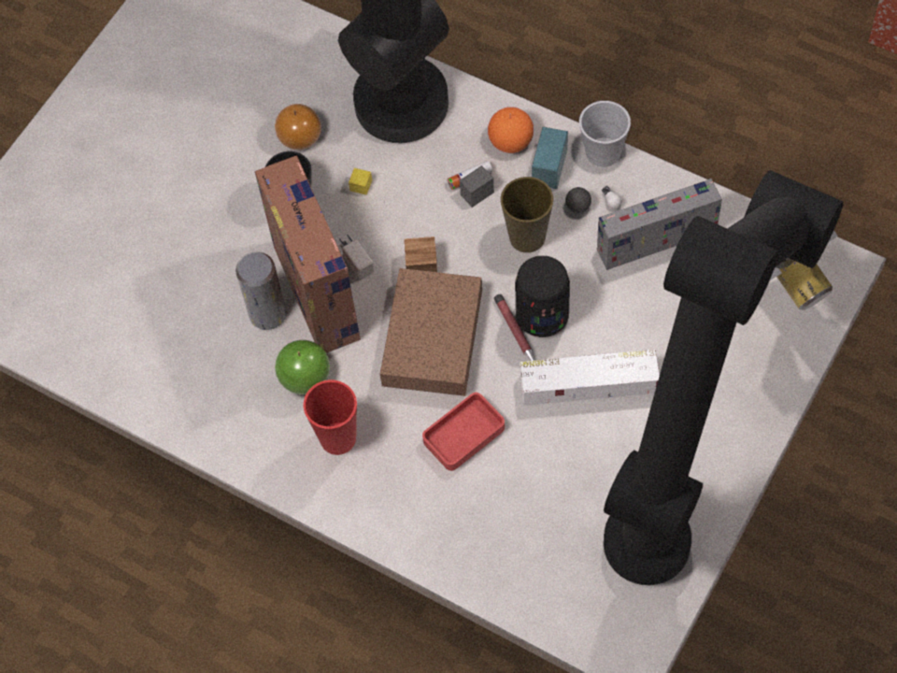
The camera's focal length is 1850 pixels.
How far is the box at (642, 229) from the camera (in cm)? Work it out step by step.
Actual size ≈ 17.9 cm
Endpoints: (597, 245), (721, 202)
Size in the image = sqrt((721 - 597)^2 + (245 - 202)^2) = 131 px
Distance from the camera = focal length * actual size / size in the image = 1850 * 17.9 / 131 = 252.8 cm
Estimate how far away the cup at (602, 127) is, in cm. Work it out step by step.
Actual size ≈ 8.9 cm
Endpoints: (591, 161), (611, 102)
Size in the image = sqrt((611 - 591)^2 + (161 - 102)^2) = 62 px
Distance from the camera = focal length * actual size / size in the image = 1850 * 8.9 / 62 = 265.6 cm
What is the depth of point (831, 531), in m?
3.35
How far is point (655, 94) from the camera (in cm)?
380.3
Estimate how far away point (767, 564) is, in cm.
332.7
